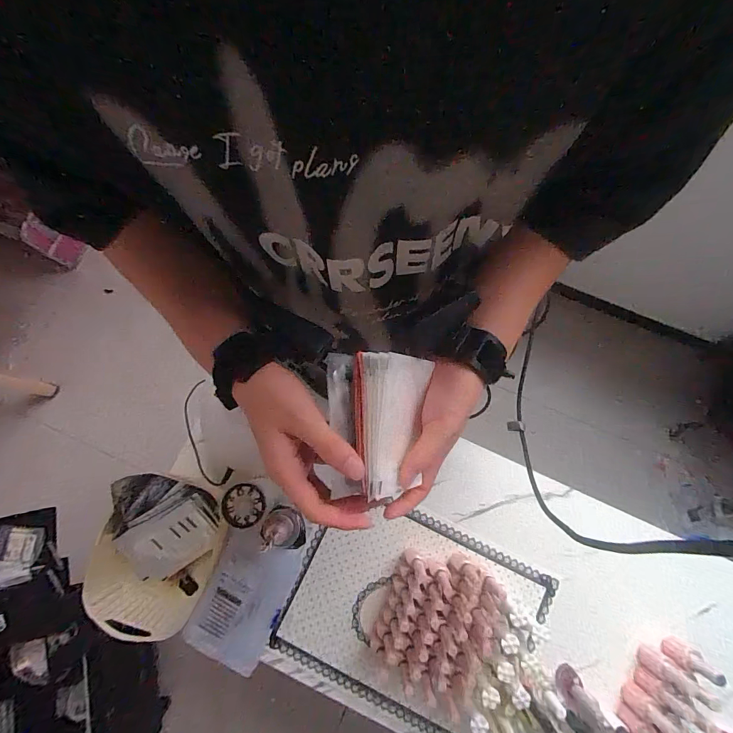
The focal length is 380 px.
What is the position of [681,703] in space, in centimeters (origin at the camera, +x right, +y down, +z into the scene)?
(43.6, 46.7, 52.4)

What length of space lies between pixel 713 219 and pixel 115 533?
3.620ft

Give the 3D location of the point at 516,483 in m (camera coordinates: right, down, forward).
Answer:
(0.248, 0.194, 0.627)

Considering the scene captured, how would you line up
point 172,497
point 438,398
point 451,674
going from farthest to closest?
point 172,497, point 451,674, point 438,398

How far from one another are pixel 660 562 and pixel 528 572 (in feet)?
0.699

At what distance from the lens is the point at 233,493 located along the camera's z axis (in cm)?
54.1

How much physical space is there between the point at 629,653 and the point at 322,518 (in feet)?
2.049

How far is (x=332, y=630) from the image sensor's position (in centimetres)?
59.2

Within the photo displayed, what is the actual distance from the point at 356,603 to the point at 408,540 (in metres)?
0.127

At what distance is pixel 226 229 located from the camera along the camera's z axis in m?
0.284

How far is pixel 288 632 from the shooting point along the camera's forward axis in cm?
59.0

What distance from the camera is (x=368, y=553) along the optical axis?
2.015ft

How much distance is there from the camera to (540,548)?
609 millimetres

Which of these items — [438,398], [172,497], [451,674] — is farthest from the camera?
[172,497]

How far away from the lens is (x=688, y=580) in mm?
597

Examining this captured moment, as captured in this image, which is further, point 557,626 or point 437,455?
point 557,626

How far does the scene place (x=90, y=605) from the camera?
514mm

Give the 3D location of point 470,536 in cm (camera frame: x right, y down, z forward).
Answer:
(17.0, 27.9, 61.9)

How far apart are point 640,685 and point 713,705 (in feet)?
0.270

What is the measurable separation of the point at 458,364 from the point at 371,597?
1.535 feet

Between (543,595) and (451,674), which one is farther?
(543,595)

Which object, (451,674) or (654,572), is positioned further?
(654,572)

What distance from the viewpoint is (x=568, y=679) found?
55.3 cm
